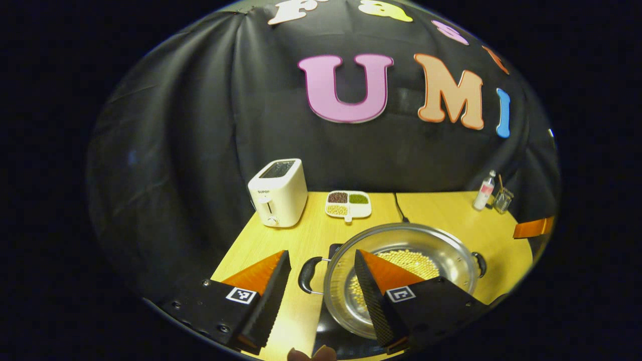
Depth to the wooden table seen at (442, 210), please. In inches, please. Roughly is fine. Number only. 19
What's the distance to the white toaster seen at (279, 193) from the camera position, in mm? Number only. 398
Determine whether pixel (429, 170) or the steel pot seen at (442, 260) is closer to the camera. steel pot seen at (442, 260)
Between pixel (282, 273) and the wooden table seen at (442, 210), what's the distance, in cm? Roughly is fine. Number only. 62
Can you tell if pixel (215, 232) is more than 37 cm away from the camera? Yes
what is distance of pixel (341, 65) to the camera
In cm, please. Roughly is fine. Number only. 40
